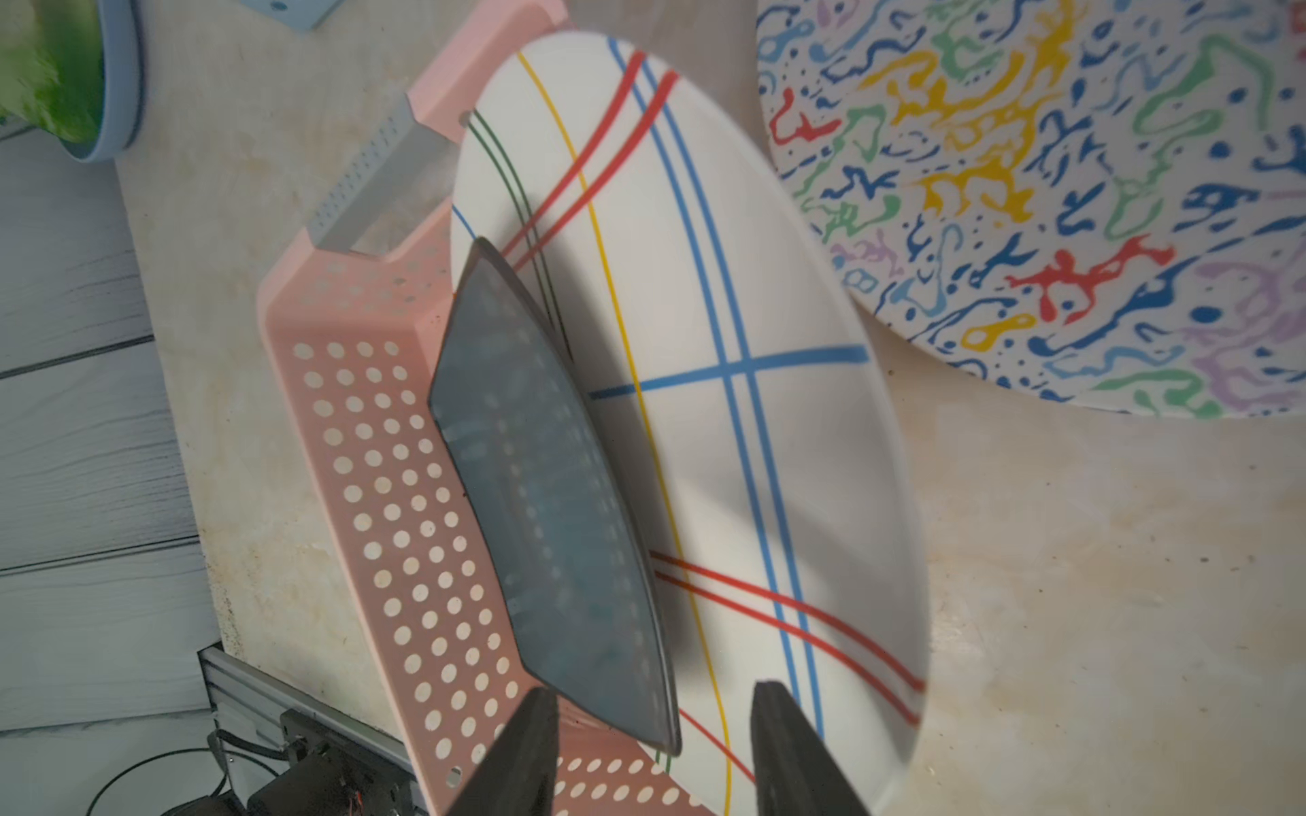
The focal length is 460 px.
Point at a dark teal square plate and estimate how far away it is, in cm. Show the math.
Location: (539, 494)
Endpoints: (464, 279), (631, 736)
Apparent size = sqrt((631 - 464)^2 + (736 - 279)^2) = 487 px
True size: about 15.4 cm
Depth = focal length * true size / apparent size = 460 * 15.4 / 487 = 14.5 cm
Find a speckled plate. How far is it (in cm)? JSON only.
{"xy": [1059, 212], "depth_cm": 14.2}
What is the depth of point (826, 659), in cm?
10.3
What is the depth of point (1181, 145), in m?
0.128
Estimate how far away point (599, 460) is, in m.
0.128
